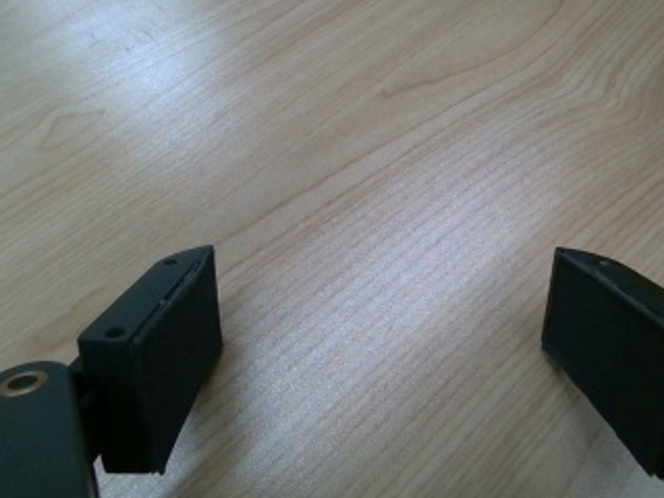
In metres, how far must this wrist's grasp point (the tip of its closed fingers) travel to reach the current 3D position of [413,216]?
0.02

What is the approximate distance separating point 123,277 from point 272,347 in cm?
4.2

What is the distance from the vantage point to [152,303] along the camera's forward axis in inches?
2.71

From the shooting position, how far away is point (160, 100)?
0.14m

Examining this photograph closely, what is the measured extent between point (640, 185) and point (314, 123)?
0.09 m

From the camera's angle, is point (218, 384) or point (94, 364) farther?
point (218, 384)

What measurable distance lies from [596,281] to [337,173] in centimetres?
7.2

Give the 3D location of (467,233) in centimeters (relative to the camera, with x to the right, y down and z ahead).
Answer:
(3.5, -0.4, 11.6)

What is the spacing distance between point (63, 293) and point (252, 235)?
47mm

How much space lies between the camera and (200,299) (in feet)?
0.26

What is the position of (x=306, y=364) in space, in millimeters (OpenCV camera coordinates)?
(-6, 26, 100)

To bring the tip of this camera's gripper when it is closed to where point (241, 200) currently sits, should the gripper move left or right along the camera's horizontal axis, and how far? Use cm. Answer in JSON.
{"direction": "left", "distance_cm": 3.7}

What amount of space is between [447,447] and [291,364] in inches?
1.45

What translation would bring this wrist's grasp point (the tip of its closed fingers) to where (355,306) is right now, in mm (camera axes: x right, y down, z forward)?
(-7, 7, -5)

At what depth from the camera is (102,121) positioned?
13.7 cm

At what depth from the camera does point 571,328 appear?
0.08 m

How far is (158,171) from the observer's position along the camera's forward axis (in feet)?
0.42

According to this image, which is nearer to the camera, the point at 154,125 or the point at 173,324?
the point at 173,324

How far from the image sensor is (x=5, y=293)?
11.0cm

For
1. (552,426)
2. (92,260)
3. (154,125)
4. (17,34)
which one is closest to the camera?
(552,426)

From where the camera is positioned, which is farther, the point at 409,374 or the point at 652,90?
the point at 652,90

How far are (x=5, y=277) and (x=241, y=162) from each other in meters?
0.07

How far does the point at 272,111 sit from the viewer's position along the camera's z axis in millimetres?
138

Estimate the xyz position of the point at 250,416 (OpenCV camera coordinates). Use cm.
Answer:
(-1.7, 3.5, 9.5)

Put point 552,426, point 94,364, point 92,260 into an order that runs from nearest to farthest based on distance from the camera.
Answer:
point 94,364 → point 552,426 → point 92,260

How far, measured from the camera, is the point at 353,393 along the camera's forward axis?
97 millimetres

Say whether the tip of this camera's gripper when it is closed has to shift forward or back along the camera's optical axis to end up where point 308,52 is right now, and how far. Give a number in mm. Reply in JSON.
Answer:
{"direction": "forward", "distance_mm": 38}
